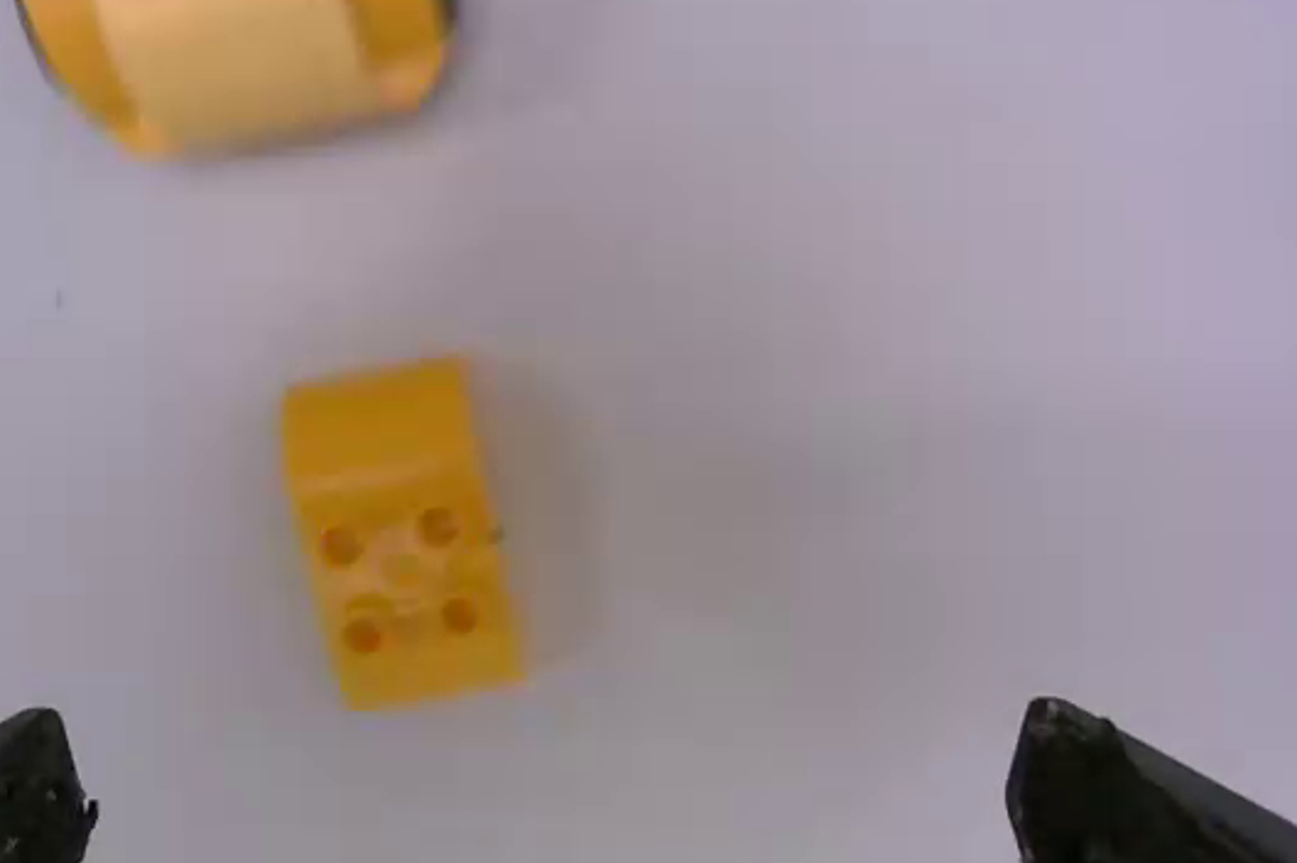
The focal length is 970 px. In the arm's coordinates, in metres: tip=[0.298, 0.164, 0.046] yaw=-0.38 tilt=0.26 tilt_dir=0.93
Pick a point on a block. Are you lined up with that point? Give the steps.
Block: at (405, 530)
Going straight down, the gripper lands at: (516, 507)
Offset right in the picture ≈ -0.018 m
Offset up in the picture ≈ 0.004 m
Picture right, in the arm's axes = (cos(yaw), sin(yaw)) = (cos(-0.38), sin(-0.38)) = (0.929, -0.371)
Picture up, in the arm's axes = (-sin(yaw), cos(yaw)) = (0.371, 0.929)
Move = offset right * picture right + offset up * picture up = -0.018 * (0.929, -0.371) + 0.004 * (0.371, 0.929) = (-0.015, 0.010) m
Target = tip + move = (0.298, 0.164) + (-0.015, 0.010) = (0.283, 0.174) m
Distance to move = sqrt((-0.015)^2 + 0.010^2) = 0.018 m
Lined up (within 0.02 m)? 0.018 < 0.02, so yes
